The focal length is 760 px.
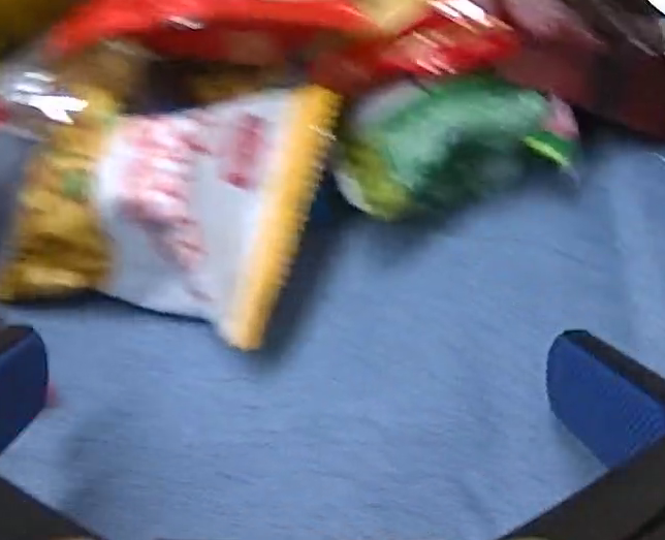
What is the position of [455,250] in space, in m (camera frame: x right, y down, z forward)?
(0.032, -0.005, 0.196)

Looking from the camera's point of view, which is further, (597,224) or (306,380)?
(597,224)

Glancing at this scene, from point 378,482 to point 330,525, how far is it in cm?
1.3

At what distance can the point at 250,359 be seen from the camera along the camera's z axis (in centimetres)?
17.8

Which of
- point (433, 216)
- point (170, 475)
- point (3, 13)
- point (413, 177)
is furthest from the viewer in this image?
point (3, 13)

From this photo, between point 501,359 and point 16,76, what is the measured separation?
164 millimetres

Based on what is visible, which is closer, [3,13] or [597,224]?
[597,224]

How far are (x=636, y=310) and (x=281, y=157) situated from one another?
9.4cm

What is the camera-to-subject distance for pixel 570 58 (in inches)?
7.59

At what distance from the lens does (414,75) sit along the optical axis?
0.637 feet

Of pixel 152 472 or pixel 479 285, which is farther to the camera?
pixel 479 285

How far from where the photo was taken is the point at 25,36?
0.791 ft

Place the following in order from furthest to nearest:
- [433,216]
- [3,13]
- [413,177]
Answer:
[3,13], [433,216], [413,177]

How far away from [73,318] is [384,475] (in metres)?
0.088

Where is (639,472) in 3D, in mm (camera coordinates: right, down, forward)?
(32, 22, 74)

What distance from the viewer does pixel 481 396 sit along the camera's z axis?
0.549ft

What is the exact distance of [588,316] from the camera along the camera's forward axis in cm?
17.8

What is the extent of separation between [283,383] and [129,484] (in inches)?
1.64

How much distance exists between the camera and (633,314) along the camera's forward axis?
177 mm

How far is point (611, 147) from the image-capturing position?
0.709 feet

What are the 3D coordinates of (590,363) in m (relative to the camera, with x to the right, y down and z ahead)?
(0.041, 0.016, 0.119)

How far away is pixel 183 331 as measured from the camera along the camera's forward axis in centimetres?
18.5

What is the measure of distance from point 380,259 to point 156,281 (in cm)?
5.6
